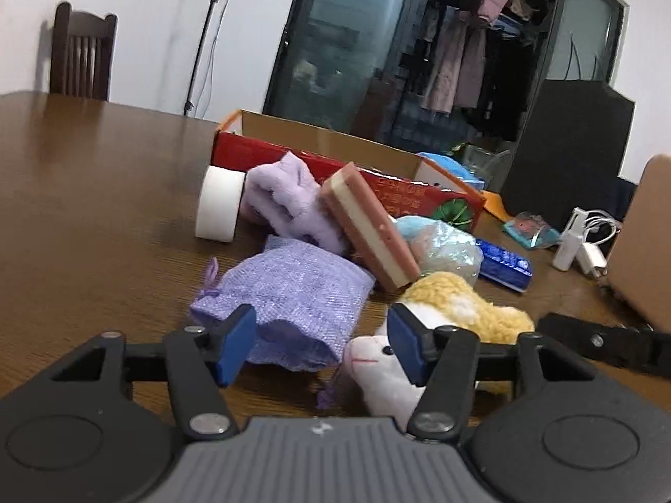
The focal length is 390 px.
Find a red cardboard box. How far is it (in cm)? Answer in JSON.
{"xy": [409, 184], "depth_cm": 41.9}
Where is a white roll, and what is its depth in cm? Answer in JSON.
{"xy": [218, 205], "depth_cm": 28.0}
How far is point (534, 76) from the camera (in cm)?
297.5
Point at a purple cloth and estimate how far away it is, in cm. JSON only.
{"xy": [306, 293], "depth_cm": 19.9}
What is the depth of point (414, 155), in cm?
63.7
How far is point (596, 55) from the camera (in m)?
2.090
